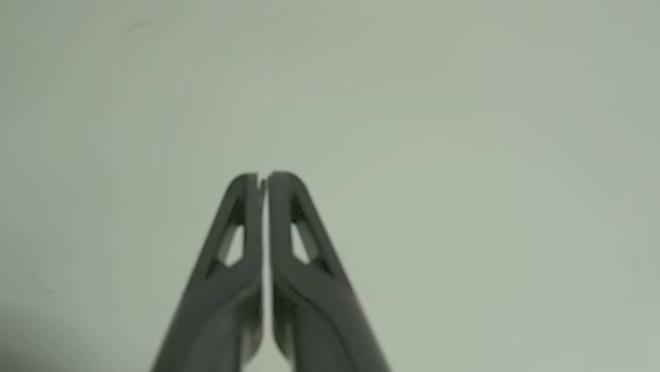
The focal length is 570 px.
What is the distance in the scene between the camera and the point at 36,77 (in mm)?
572

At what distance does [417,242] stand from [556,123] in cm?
21.5

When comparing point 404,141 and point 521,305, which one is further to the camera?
point 521,305

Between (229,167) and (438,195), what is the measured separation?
0.255m

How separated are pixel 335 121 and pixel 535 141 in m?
0.231

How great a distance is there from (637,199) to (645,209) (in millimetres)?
20

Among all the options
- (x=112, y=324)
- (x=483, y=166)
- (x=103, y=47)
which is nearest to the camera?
(x=103, y=47)

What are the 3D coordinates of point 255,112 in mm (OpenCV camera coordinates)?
(-84, -82, 624)

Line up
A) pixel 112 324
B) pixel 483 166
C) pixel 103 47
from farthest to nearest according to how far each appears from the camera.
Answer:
pixel 112 324 → pixel 483 166 → pixel 103 47

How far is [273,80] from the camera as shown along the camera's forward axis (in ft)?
1.989

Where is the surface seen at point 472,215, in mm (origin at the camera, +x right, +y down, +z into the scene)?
(172, 35, 732)

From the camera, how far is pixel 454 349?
0.861m

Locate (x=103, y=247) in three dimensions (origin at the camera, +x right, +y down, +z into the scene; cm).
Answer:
(-29.1, 8.0, 70.5)

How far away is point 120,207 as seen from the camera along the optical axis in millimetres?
675

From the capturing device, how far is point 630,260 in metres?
0.789

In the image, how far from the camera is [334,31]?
58.5 centimetres

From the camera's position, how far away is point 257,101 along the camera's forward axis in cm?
61.8

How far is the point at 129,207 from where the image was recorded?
677 millimetres

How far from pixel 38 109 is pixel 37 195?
12.0 centimetres

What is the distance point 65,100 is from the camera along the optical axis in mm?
590

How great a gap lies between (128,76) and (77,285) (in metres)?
0.321

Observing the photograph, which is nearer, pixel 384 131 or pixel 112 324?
pixel 384 131

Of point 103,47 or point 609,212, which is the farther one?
point 609,212
